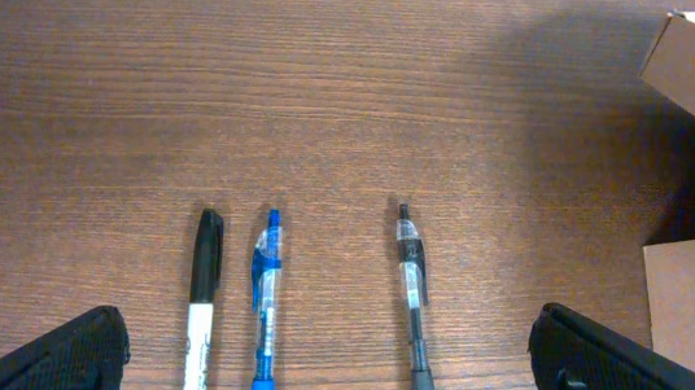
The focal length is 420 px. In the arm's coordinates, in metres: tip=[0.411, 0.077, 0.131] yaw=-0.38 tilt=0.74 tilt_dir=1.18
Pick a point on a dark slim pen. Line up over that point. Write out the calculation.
Dark slim pen: at (410, 248)
Where the gripper would land: (328, 313)
Offset right in the image ≈ 0.044 m
Offset up in the image ≈ 0.036 m
Image right, in the arm's axes = (cos(yaw), sin(yaw)) = (cos(-0.38), sin(-0.38)) = (0.929, -0.371)
Image up, in the arm's axes = (-sin(yaw), cos(yaw)) = (0.371, 0.929)
Move = offset right · image right + offset up · image up = 0.044 · (0.929, -0.371) + 0.036 · (0.371, 0.929) = (0.054, 0.017) m
New position = tip + move = (0.411, 0.077) + (0.054, 0.017) = (0.465, 0.094) m
Distance to move = √(0.054² + 0.017²) = 0.057 m
Lined up before the move (within 0.02 m)? 0.057 ≥ 0.02, so no
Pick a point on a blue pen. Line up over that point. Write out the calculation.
Blue pen: at (266, 263)
Where the gripper would land: (328, 313)
Offset right in the image ≈ -0.034 m
Offset up in the image ≈ 0.026 m
Image right, in the arm's axes = (cos(yaw), sin(yaw)) = (cos(-0.38), sin(-0.38)) = (0.929, -0.371)
Image up, in the arm's axes = (-sin(yaw), cos(yaw)) = (0.371, 0.929)
Move = offset right · image right + offset up · image up = -0.034 · (0.929, -0.371) + 0.026 · (0.371, 0.929) = (-0.022, 0.037) m
New position = tip + move = (0.411, 0.077) + (-0.022, 0.037) = (0.389, 0.114) m
Distance to move = √((-0.022)² + 0.037²) = 0.043 m
Lined up before the move (within 0.02 m)? 0.043 ≥ 0.02, so no
